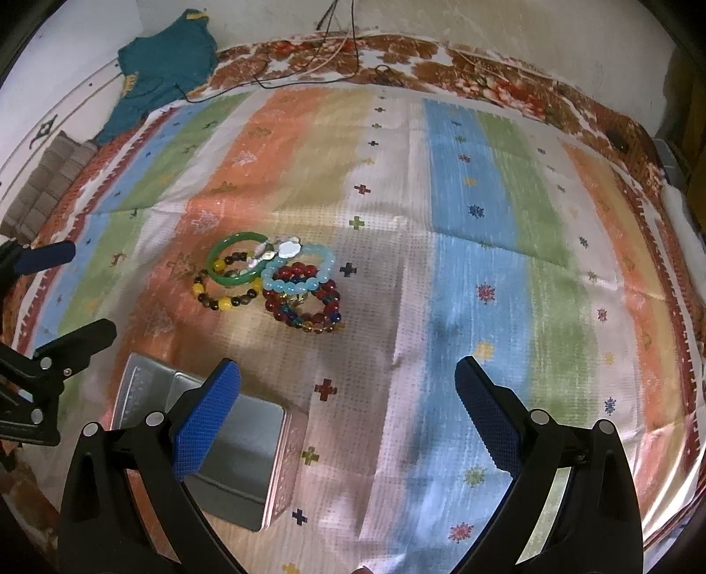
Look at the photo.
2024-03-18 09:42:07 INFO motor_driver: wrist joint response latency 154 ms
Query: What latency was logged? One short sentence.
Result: The logged latency was 154 ms.
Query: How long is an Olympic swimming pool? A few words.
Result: 50 metres long
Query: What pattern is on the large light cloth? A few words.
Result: Colourful stripes with small printed motifs
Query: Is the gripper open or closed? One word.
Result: Open
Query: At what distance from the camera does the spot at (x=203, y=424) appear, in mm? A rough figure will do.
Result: 73 millimetres
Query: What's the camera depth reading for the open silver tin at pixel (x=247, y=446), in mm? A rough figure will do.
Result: 184 millimetres
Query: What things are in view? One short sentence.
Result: A pile of beaded bracelets, an open grey container, a teal cloth, some cables and black gripper jaws are in view on and around a covered bed or table.
